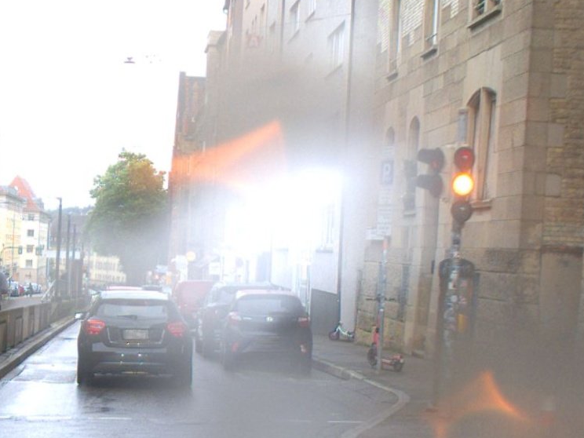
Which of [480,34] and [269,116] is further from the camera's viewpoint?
[269,116]

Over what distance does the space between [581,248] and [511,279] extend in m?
1.22

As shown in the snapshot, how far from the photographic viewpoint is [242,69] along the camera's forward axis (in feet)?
226

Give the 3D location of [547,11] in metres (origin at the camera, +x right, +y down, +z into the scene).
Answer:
(4.16, -3.24, 21.49)

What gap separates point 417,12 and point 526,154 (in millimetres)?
9158

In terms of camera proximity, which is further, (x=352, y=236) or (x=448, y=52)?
(x=352, y=236)

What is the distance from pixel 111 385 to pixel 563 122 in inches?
340

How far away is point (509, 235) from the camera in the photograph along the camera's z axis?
22.1 metres

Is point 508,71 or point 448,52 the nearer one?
point 508,71

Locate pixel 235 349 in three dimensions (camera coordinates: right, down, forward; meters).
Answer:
(-1.05, 2.34, 23.79)

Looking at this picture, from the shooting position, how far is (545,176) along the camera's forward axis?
2142 centimetres

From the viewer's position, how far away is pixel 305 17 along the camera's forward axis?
1899 inches

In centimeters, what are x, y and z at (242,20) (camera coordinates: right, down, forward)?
(-279, -1051, 7092)

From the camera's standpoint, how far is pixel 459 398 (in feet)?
50.7

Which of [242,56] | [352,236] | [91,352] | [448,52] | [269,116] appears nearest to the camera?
[91,352]

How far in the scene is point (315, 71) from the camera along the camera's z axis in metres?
45.0

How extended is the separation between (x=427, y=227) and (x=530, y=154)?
22.3 ft

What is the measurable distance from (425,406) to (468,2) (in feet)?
40.5

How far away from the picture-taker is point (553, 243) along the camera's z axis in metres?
21.4

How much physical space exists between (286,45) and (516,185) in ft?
107

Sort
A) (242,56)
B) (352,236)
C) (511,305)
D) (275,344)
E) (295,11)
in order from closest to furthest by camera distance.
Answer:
(511,305) → (275,344) → (352,236) → (295,11) → (242,56)

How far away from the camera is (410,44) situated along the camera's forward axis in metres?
30.6

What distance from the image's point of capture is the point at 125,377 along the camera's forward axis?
779 inches
